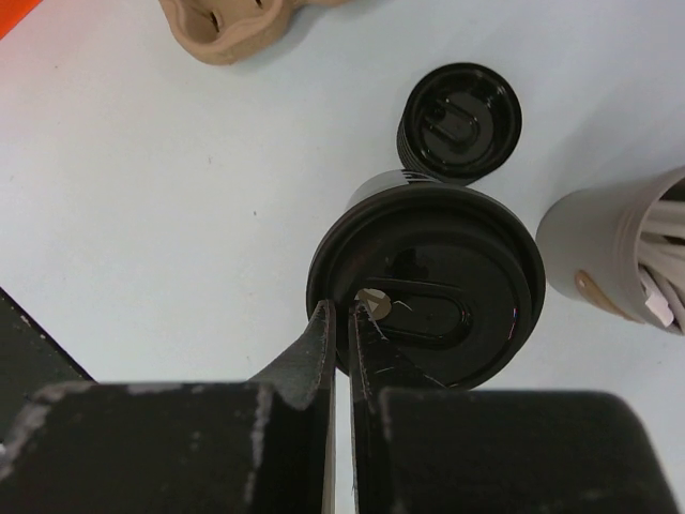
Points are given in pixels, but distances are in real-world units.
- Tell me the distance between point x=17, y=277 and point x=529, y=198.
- 0.527 m
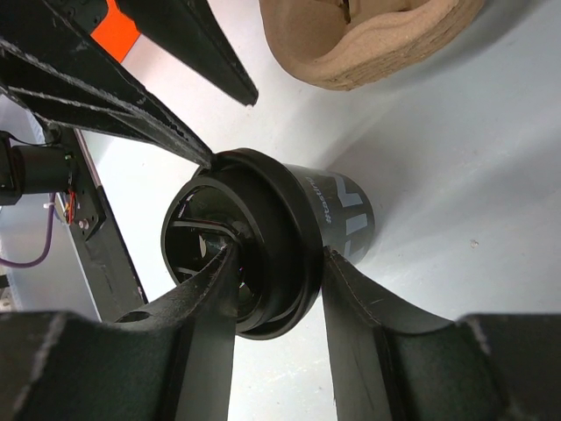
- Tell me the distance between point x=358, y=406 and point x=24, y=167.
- 0.483 m
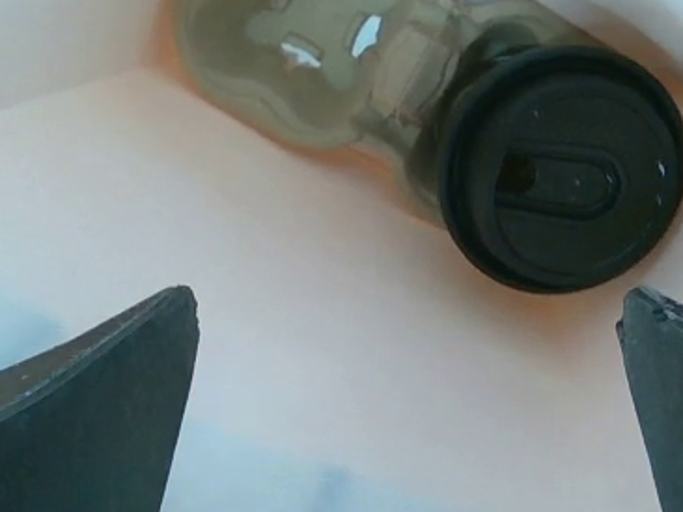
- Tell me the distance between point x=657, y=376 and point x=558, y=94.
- 0.125 m
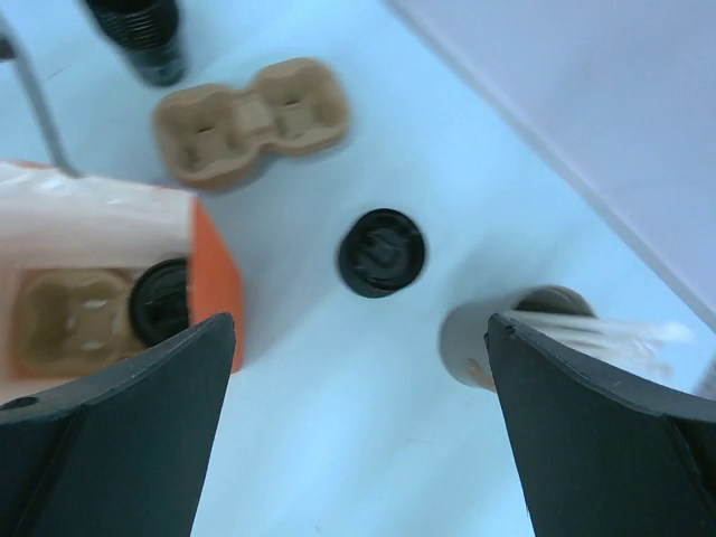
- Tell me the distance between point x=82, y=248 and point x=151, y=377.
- 0.362 m
